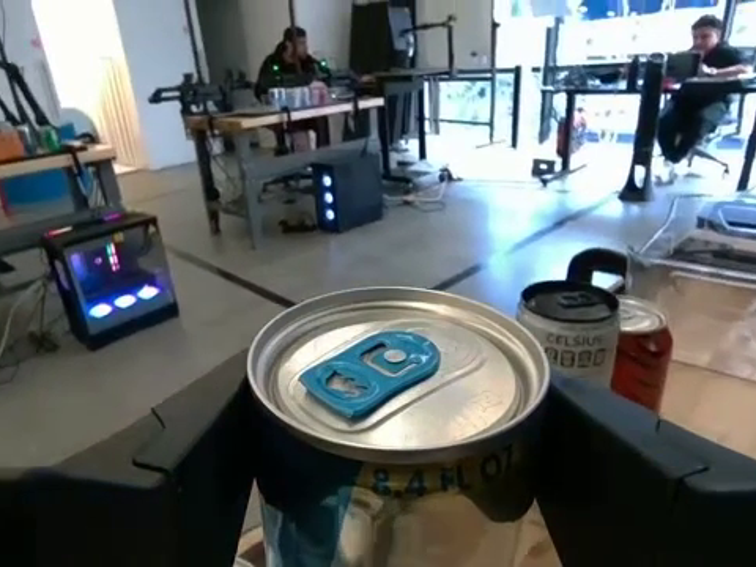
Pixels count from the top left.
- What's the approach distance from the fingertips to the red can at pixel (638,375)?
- The red can at pixel (638,375) is 7.8 inches ahead.
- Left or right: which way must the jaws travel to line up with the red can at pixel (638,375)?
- Easy: right.
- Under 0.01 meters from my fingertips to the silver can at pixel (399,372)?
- no
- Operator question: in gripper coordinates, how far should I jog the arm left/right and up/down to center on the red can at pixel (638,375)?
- The alignment correction needed for the red can at pixel (638,375) in gripper coordinates is 7.2 inches right and 4.4 inches down.
